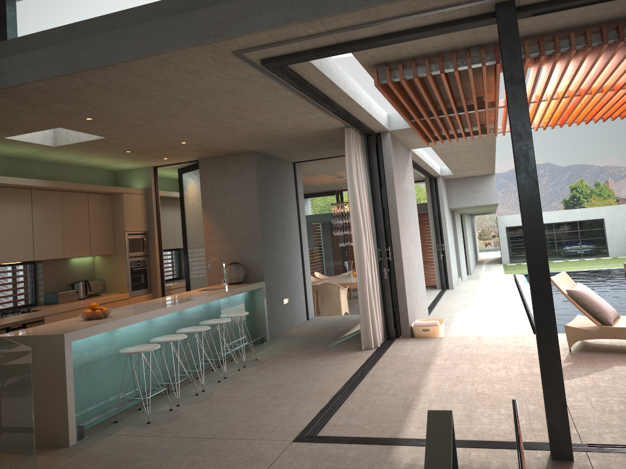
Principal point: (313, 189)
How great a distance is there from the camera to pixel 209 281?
8.65 metres

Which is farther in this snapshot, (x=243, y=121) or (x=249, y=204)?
(x=249, y=204)

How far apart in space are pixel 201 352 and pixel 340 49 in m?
4.34

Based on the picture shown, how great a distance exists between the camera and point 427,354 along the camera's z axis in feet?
21.4

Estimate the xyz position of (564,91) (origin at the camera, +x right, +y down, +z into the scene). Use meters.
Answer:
(2.57, -1.00, 5.52)

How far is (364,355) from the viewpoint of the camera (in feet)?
22.0

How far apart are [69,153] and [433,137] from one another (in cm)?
516

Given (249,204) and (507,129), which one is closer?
(507,129)

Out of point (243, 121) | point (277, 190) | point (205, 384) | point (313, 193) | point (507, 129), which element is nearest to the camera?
point (205, 384)

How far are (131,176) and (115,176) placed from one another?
1.02 feet

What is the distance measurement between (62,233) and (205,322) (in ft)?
8.70

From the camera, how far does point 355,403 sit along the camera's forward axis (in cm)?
487

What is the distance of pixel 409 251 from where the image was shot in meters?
8.43

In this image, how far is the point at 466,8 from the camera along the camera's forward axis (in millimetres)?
3650

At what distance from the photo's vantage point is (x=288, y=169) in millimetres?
9897

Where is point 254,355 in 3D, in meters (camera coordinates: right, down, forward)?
(-0.79, 2.24, 7.29)

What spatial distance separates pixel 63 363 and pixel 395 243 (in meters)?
4.67

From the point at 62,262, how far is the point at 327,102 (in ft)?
16.2

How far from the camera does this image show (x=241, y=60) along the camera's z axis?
4289 mm

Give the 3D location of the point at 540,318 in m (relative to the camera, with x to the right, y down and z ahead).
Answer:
(1.44, 0.82, 3.41)

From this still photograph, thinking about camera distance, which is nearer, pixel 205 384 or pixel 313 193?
pixel 205 384

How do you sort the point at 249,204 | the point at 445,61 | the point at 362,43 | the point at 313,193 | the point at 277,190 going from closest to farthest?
1. the point at 362,43
2. the point at 445,61
3. the point at 249,204
4. the point at 277,190
5. the point at 313,193

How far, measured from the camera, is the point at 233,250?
8.55 m
